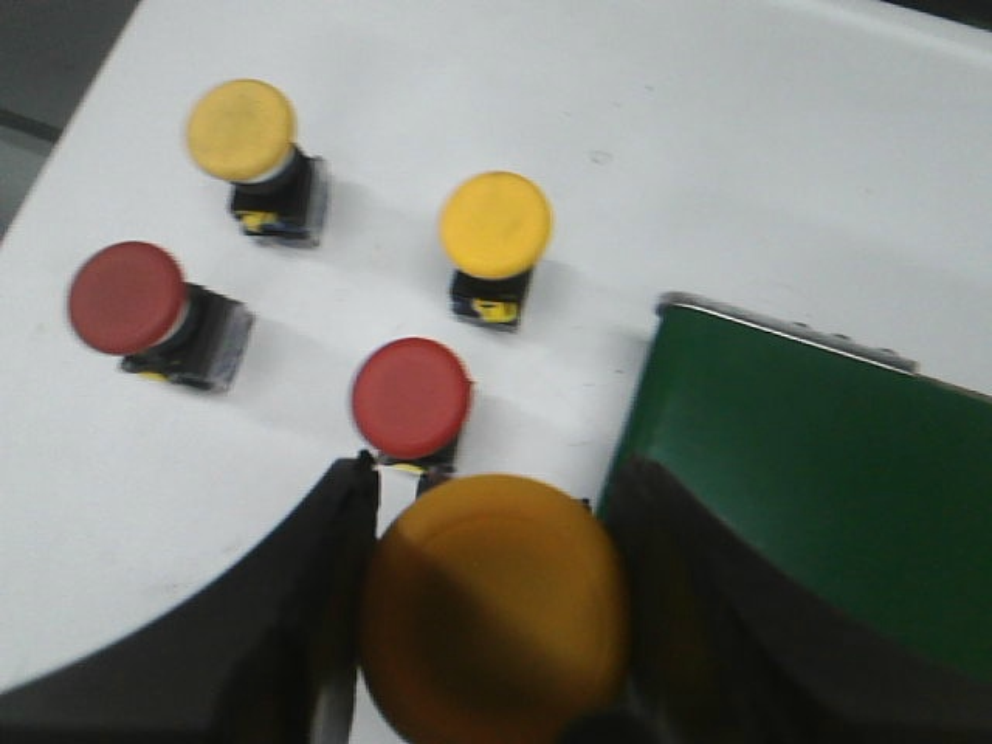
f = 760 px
20 mm of clearance, enough for the red-capped button seen at column 129, row 290? Answer in JSON.
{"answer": false}

Find the true width of the yellow-capped button seen at column 498, row 216. Measure in mm. Answer in JSON.
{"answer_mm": 37}

Quick one: depth of the yellow-capped button seen at column 498, row 216? Measure in mm. Answer in JSON.
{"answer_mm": 252}

